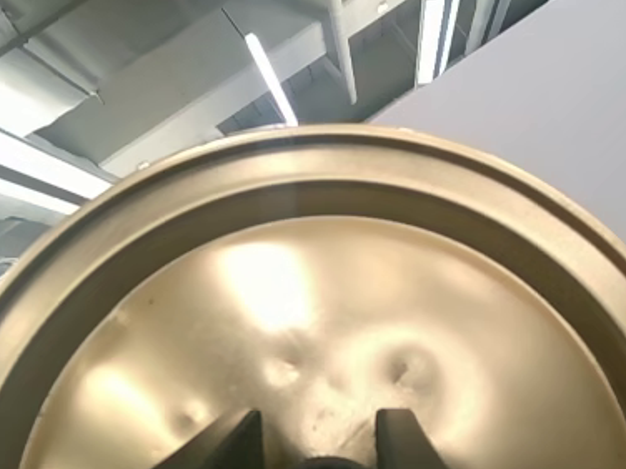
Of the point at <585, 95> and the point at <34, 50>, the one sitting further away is the point at <34, 50>.
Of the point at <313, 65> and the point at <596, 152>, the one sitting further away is the point at <313, 65>.
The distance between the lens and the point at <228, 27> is 30.3 cm.
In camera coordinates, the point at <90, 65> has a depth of 28.7 cm.
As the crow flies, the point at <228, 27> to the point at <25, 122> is 9.7 cm.
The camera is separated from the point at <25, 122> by 29.5 cm.
